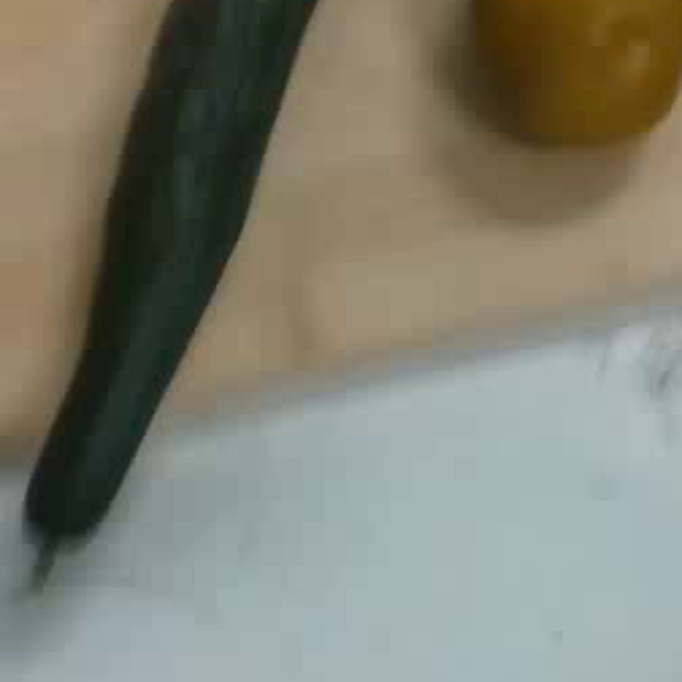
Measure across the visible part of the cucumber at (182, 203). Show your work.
Physical span ≈ 3.2 cm
Edge pixels: (117, 179), (241, 225)
Span in the image = √((241 - 117)² + (225 - 179)²) = 132 px
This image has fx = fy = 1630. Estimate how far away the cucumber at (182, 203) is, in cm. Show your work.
Depth = focal length · physical span / span in the image = 1630 · 3.2 / 132 = 39.5 cm
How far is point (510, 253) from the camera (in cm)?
41.5
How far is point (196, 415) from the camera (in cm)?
40.7
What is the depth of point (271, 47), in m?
0.394
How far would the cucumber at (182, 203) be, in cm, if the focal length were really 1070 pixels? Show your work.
Depth = focal length · physical span / span in the image = 1070 · 3.2 / 132 = 25.9 cm
